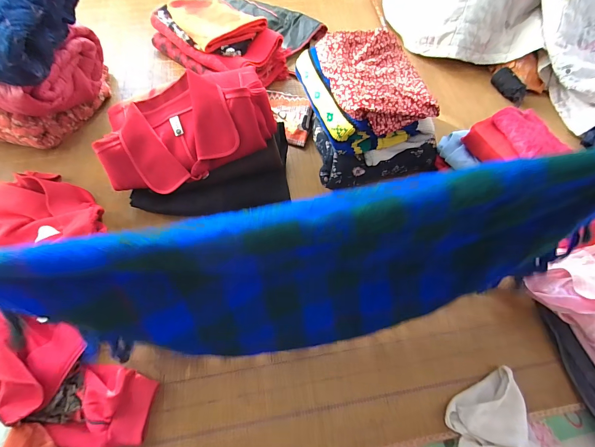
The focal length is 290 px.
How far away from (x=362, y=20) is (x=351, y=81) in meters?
0.632

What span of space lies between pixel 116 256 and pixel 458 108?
907mm

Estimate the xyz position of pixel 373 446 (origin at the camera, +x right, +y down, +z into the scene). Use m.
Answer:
(0.123, 0.361, 0.473)

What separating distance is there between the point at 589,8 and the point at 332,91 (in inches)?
33.51

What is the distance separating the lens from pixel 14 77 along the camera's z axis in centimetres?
49.4

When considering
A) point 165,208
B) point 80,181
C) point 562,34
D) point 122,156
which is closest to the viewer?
point 122,156

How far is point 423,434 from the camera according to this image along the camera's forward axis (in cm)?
48.3

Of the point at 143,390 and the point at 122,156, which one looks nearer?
the point at 143,390

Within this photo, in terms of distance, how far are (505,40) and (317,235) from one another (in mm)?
1028

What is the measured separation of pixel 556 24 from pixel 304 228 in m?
0.997

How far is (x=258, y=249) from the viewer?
0.269 metres

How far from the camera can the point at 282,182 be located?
65.2 centimetres

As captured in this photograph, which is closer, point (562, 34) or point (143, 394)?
point (143, 394)

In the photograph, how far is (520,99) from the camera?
81.7cm

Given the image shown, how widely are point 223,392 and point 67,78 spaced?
723 mm

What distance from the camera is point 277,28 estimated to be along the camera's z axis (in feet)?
3.010

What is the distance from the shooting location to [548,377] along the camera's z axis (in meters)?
0.536

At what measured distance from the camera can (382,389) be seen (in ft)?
1.682

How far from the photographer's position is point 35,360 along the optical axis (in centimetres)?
45.8

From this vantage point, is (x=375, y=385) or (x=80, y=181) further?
(x=80, y=181)

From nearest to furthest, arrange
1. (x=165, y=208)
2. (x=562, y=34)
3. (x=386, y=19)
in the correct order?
(x=165, y=208), (x=562, y=34), (x=386, y=19)

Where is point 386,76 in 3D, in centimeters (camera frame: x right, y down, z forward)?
(17.7, -29.1, 57.9)

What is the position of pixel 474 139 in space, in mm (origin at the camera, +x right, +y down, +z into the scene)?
(373, -178, 615)
